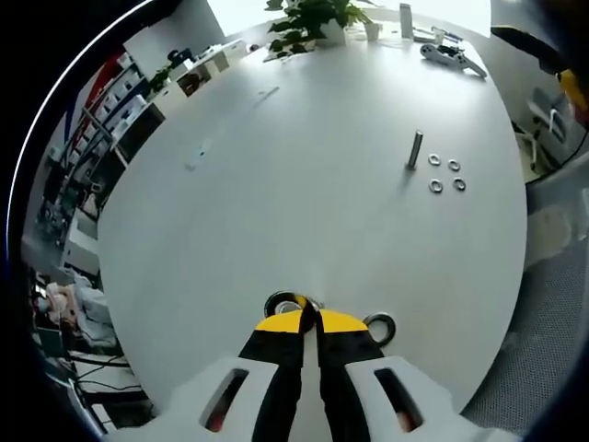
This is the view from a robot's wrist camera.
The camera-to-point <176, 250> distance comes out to 25.7 centimetres.
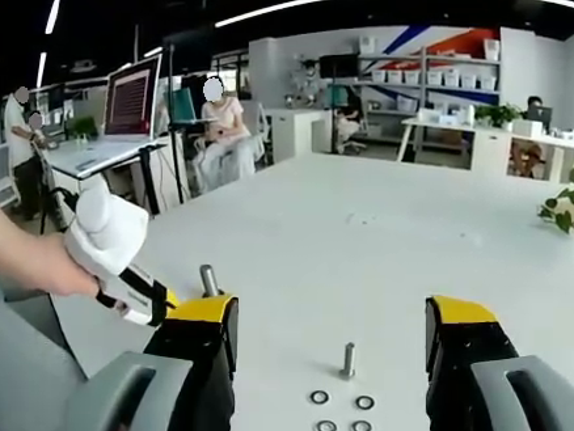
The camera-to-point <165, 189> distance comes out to 222.9 centimetres.
